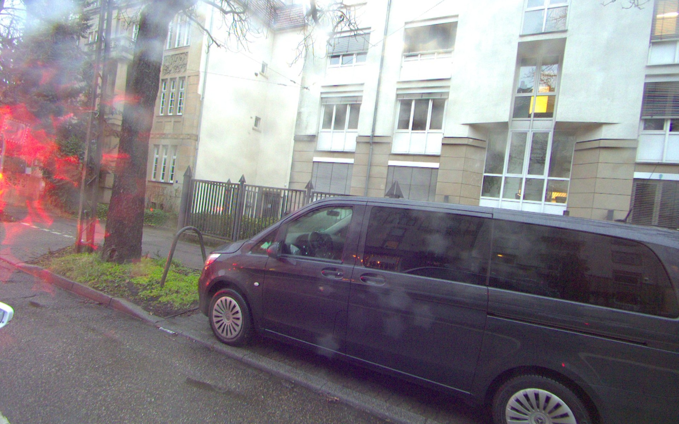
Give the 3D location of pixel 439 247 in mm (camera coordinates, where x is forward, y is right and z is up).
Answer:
(3028, 853, -215)

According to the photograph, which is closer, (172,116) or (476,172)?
(476,172)

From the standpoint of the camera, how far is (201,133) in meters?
21.0

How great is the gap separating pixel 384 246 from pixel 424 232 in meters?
0.39

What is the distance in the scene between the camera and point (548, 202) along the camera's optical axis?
12.6 meters

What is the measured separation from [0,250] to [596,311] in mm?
10366

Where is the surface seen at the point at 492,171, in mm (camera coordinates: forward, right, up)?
(14260, 6207, 1987)

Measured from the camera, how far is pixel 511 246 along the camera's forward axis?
2.77 m

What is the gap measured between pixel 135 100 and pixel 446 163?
35.0 feet

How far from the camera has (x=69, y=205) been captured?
594 inches

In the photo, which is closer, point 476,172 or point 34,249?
point 34,249

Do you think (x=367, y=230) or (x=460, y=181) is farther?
(x=460, y=181)

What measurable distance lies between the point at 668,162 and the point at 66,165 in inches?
867

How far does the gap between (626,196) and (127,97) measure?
45.7 ft

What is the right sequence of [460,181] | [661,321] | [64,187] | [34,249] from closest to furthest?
[661,321] → [34,249] → [460,181] → [64,187]

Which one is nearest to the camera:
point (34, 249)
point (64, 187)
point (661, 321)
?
point (661, 321)

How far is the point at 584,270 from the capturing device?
255cm

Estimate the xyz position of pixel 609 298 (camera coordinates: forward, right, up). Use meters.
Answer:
(2.47, 1.90, -0.52)

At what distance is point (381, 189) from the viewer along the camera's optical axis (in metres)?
14.9

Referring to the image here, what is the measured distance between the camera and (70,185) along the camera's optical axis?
1482 centimetres

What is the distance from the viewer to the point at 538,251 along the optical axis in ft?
8.92

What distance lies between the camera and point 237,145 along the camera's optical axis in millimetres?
23617

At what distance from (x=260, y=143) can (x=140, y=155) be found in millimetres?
19689
